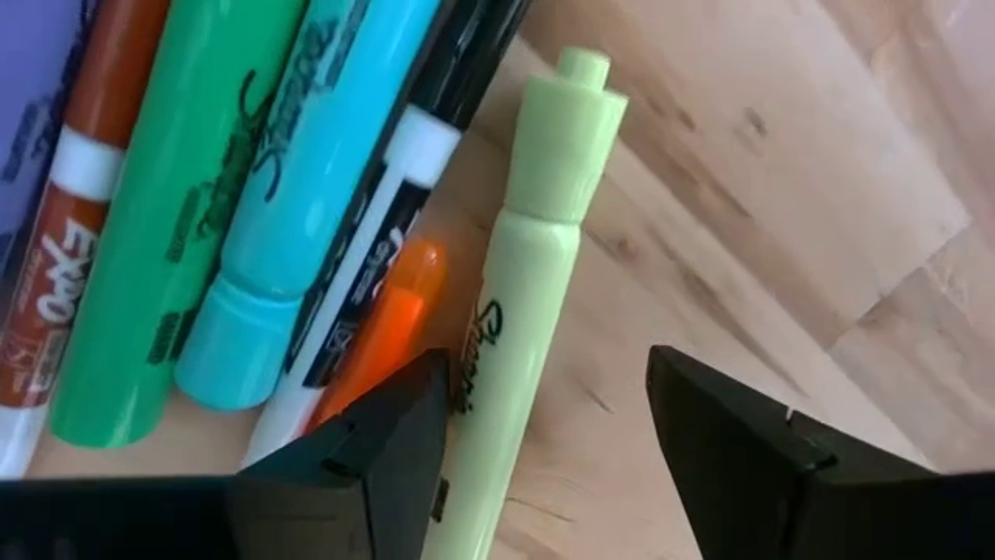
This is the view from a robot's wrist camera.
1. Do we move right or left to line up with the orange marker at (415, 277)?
left
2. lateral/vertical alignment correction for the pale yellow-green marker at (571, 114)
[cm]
right by 0.1 centimeters, then up by 5.2 centimeters
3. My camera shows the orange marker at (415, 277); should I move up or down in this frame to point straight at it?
up
